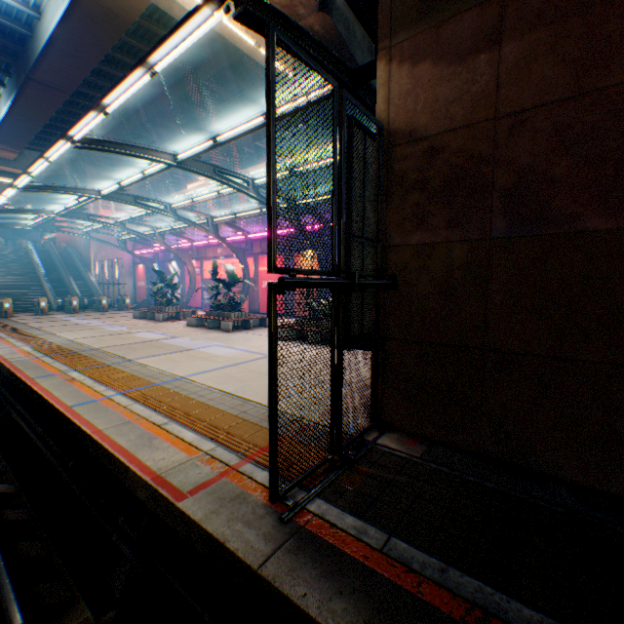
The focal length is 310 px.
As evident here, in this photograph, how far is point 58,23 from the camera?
45.3 feet

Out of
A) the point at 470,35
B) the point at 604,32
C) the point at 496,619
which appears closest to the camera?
the point at 496,619

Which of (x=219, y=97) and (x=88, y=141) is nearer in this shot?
(x=88, y=141)

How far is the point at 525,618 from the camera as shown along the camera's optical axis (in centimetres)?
227

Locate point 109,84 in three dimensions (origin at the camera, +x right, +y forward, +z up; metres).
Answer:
(-13.22, 20.39, 14.88)

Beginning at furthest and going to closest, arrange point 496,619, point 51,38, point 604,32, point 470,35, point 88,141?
point 51,38, point 88,141, point 470,35, point 604,32, point 496,619

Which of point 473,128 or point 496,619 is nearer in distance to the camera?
point 496,619

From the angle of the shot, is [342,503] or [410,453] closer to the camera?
[342,503]

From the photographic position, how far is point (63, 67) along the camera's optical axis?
16.6 metres

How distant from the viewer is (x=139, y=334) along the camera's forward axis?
14820mm

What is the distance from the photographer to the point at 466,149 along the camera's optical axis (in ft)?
13.9

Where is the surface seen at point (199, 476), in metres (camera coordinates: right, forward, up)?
(-1.43, 3.96, -2.09)

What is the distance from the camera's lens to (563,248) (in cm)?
369

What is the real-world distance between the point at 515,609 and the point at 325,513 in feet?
5.55

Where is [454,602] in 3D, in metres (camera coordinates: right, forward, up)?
(1.10, 2.40, -2.23)

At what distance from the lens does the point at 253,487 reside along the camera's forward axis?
148 inches

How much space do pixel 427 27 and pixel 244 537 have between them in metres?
6.78

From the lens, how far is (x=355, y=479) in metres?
3.88

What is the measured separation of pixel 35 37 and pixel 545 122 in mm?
23872

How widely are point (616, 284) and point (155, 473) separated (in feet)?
19.4

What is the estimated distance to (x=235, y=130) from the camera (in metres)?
9.26

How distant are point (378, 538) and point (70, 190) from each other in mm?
18421

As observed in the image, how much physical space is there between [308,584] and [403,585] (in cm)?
77
